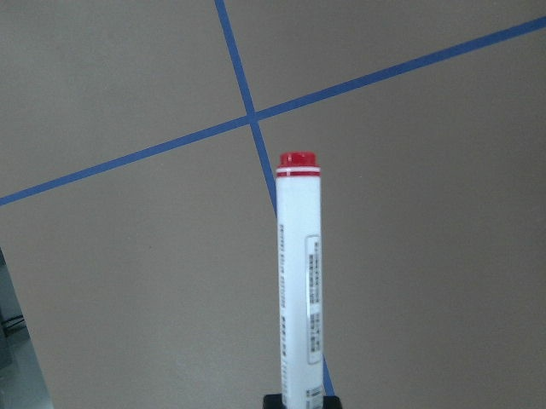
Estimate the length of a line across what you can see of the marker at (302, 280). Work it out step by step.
Real size ≈ 1.3 cm
Edge pixels: (279, 280), (321, 280)
Size in the image = 321 - 279 = 42 px
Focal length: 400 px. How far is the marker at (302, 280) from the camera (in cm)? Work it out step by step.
Depth = focal length · real size / size in the image = 400 · 1.3 / 42 = 12.4 cm
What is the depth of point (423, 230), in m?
0.423
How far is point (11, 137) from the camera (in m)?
0.515
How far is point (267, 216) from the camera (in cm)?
45.7
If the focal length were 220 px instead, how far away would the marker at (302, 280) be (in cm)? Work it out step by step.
Depth = focal length · real size / size in the image = 220 · 1.3 / 42 = 6.8 cm
